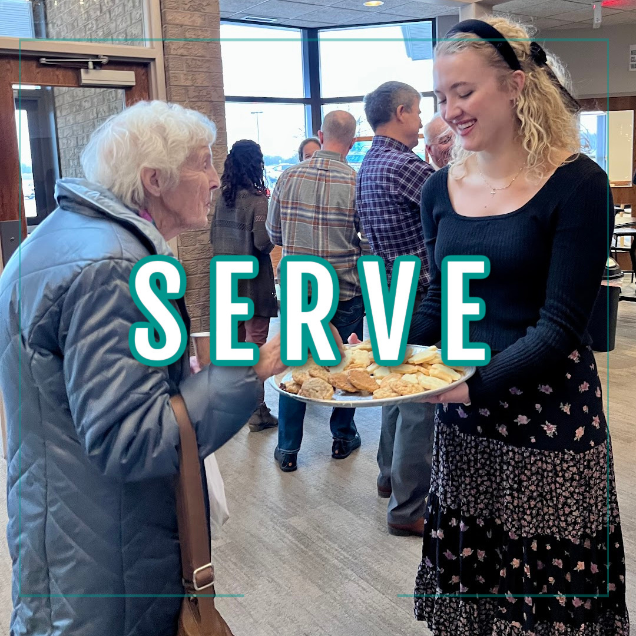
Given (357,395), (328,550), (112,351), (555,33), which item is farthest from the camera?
(555,33)

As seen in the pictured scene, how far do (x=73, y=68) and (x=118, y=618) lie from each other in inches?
133

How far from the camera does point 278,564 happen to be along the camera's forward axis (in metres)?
2.50

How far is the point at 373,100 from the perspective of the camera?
9.34 feet

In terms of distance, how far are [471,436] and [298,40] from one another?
7063 millimetres

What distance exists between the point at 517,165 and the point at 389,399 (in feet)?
1.90

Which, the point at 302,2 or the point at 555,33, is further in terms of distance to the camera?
the point at 555,33

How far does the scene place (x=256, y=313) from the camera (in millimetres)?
3811

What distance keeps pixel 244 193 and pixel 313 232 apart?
2.31 ft

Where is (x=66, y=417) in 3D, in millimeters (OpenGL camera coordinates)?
(-398, -158, -1071)

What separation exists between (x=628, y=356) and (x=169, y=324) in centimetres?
474

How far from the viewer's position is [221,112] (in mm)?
4164

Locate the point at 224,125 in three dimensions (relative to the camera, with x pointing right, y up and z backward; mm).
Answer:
(-574, 1182, -4156)

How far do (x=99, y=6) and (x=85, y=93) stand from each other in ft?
1.93

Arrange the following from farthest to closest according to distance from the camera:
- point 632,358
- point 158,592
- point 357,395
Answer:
1. point 632,358
2. point 357,395
3. point 158,592

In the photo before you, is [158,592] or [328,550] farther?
[328,550]

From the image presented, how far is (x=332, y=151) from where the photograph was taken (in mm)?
3248

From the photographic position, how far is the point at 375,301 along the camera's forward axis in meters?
1.51

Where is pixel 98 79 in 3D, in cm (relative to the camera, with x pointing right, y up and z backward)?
(-123, 133, -378)

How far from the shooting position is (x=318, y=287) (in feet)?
5.04

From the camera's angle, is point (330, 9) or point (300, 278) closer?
point (300, 278)

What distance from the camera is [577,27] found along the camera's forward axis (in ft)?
29.7

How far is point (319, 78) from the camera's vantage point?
898 centimetres
